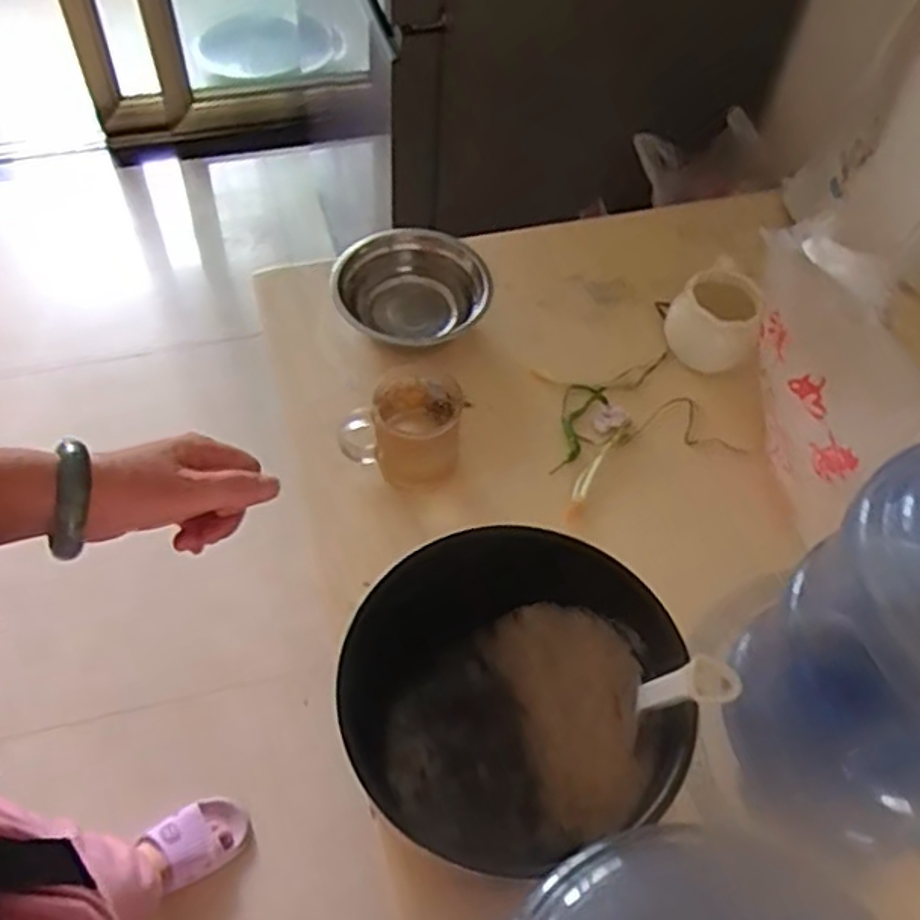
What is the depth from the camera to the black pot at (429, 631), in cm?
63.1
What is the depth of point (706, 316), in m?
0.867
